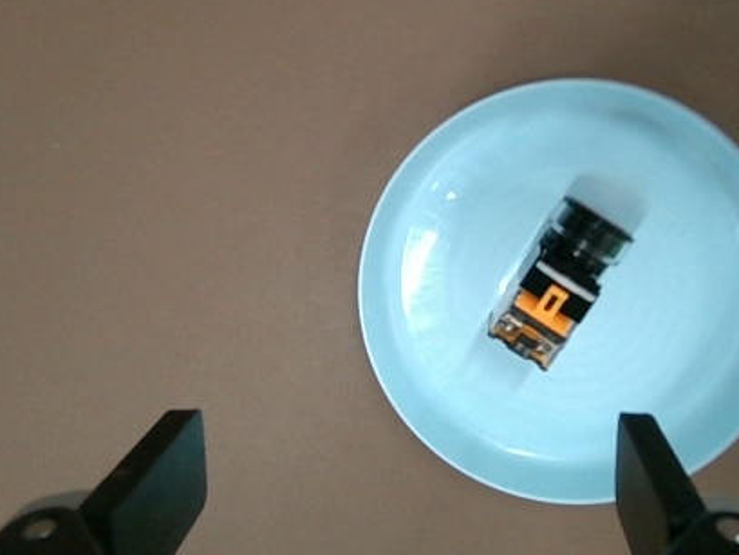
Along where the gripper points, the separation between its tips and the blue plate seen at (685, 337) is fourteen centimetres.
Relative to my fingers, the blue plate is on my right.
